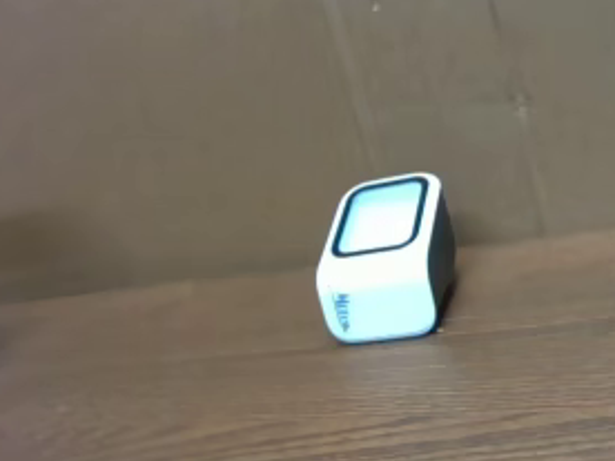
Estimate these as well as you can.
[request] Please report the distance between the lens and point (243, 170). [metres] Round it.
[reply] 0.75
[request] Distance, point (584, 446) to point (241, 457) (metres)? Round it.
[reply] 0.22
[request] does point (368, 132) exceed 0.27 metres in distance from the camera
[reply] yep
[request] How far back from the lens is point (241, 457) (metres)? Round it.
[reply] 0.47
